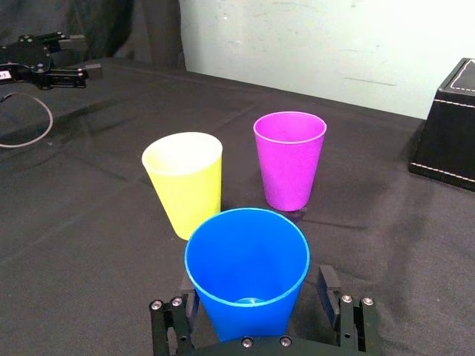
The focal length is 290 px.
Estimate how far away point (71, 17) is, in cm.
73.6
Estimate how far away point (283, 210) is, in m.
0.287
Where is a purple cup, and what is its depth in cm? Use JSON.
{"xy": [289, 136], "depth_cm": 29.4}
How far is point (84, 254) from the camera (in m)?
0.260
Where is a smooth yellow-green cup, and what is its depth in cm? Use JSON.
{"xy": [182, 162], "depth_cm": 26.4}
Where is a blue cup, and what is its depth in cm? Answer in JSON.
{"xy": [248, 255], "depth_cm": 19.4}
